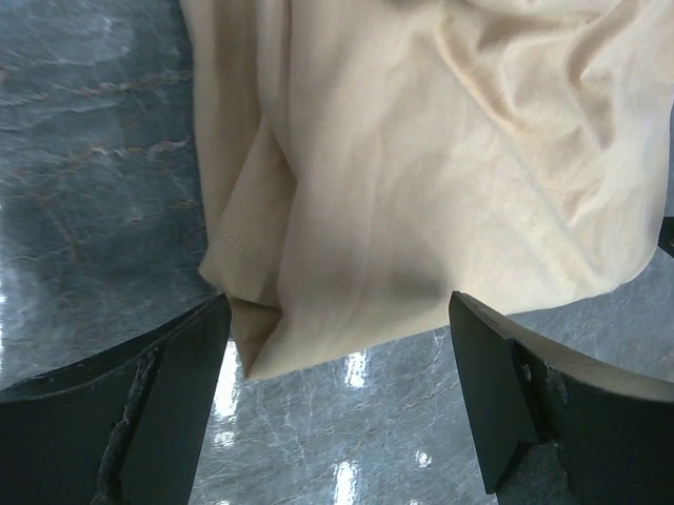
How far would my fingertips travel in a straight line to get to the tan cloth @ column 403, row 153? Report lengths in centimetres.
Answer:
5.8 centimeters
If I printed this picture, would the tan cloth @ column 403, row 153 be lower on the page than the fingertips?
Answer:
no
